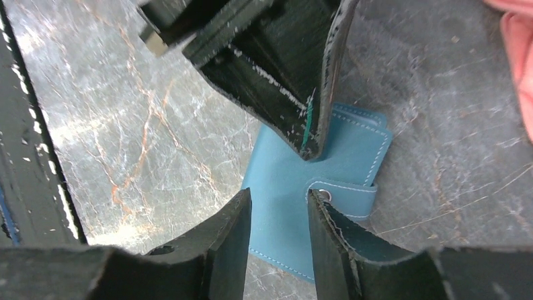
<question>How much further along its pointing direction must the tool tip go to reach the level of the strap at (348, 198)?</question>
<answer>1.0 centimetres</answer>
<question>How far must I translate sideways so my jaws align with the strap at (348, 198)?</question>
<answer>right by 4.0 centimetres</answer>
